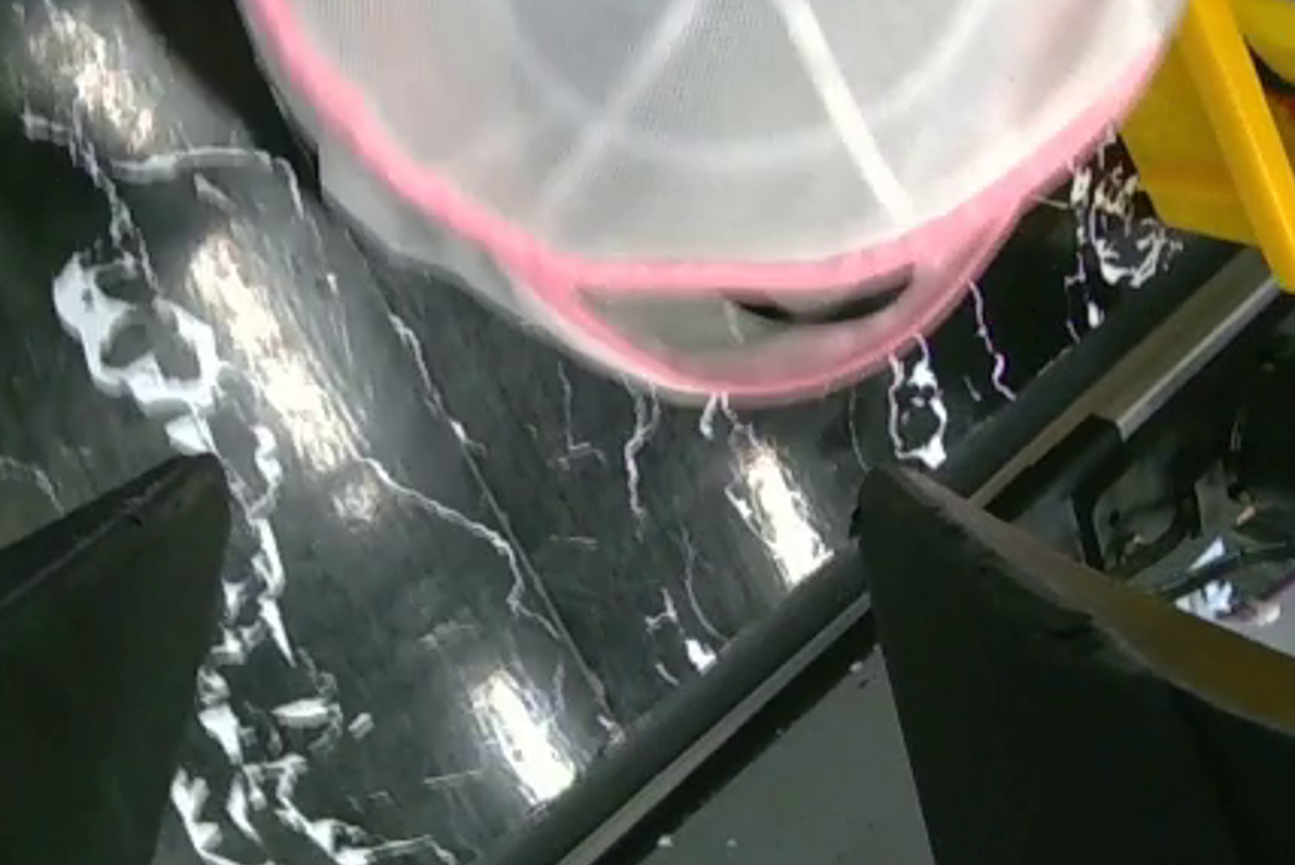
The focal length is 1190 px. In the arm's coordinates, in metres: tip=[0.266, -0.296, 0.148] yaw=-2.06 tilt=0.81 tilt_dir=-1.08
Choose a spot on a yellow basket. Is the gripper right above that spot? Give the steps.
Yellow basket: at (1241, 171)
Going straight down, the gripper lands at: (244, 305)
Gap right in the image ≈ 0.281 m
Gap up in the image ≈ 0.026 m
Image right, in the arm's axes = (cos(yaw), sin(yaw)) = (cos(-2.06), sin(-2.06)) = (-0.470, -0.883)
Image up, in the arm's axes = (-sin(yaw), cos(yaw)) = (0.883, -0.470)
Move = gap right * image right + gap up * image up = 0.281 * (-0.470, -0.883) + 0.026 * (0.883, -0.470) = (-0.109, -0.260) m
Target = tip + move = (0.266, -0.296) + (-0.109, -0.260) = (0.157, -0.556) m
Length of the move = sqrt((-0.109)^2 + (-0.260)^2) = 0.282 m
Lined up (within 0.02 m)? 0.282 >= 0.02, so no
